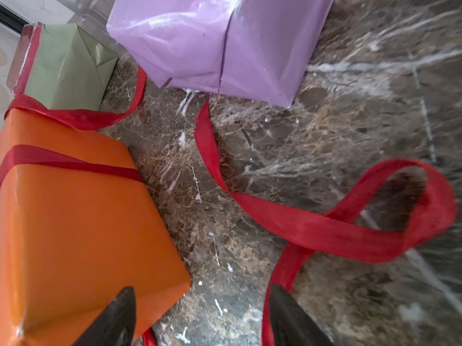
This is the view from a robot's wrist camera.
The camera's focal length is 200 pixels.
**Question:** What is the forward (approach-axis) distance from the jaw tips to the orange box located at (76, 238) in meters? Just the number.
**Answer:** 0.029

**Question:** The orange box - right of the hand or not?
**Answer:** No

